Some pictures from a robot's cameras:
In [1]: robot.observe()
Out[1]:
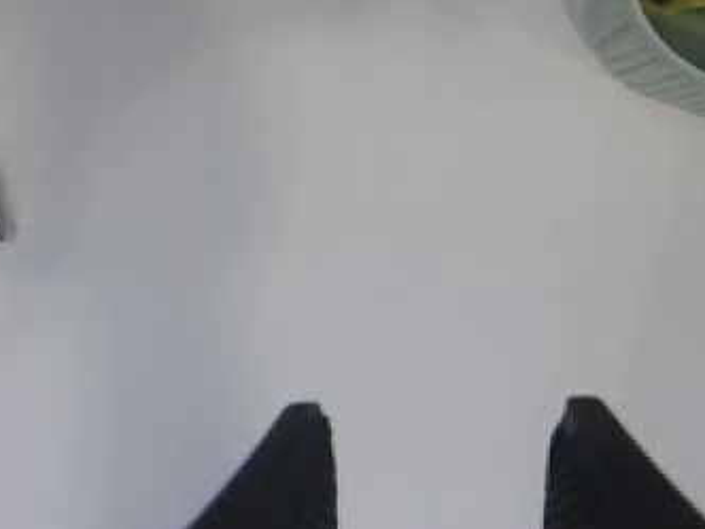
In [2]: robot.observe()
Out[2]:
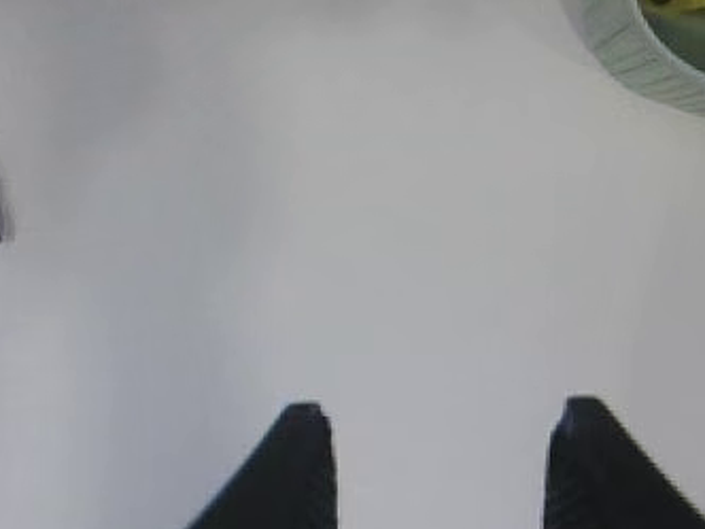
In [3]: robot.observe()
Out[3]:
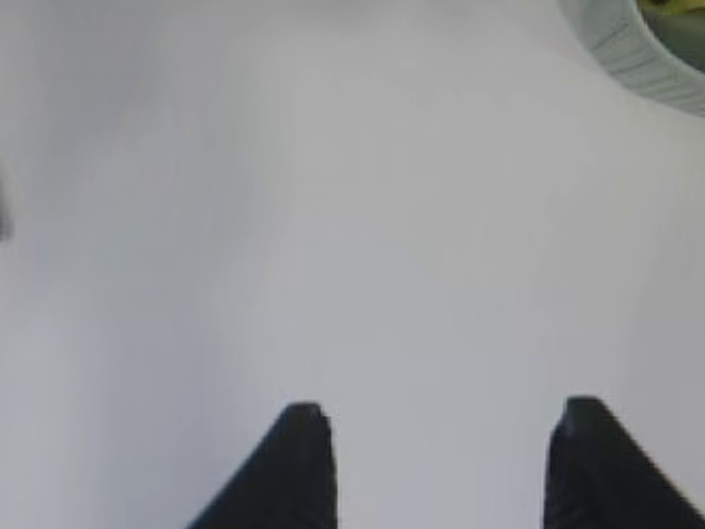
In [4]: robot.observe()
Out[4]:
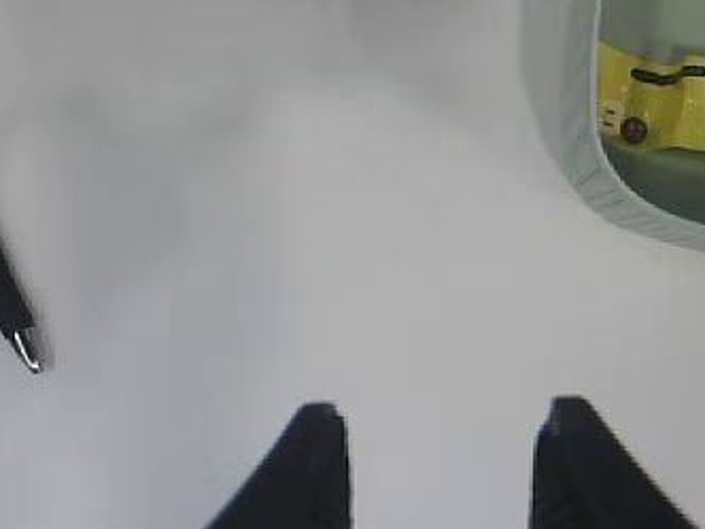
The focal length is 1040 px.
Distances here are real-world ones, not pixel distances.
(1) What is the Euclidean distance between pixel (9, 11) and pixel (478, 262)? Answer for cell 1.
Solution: Somewhere around 17.8 centimetres.
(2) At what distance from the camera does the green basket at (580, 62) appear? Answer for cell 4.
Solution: That's 34.1 centimetres.
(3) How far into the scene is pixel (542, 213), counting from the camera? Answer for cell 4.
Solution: Its depth is about 40.4 centimetres.
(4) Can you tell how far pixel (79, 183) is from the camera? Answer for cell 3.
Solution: The camera is 35.8 centimetres from pixel (79, 183).
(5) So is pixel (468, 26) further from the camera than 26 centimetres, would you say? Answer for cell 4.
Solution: yes
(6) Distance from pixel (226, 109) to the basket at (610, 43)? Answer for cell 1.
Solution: Estimated: 13.1 centimetres.
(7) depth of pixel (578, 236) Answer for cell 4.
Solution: Around 40.4 centimetres.
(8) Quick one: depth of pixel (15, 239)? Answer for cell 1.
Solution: Around 35.7 centimetres.
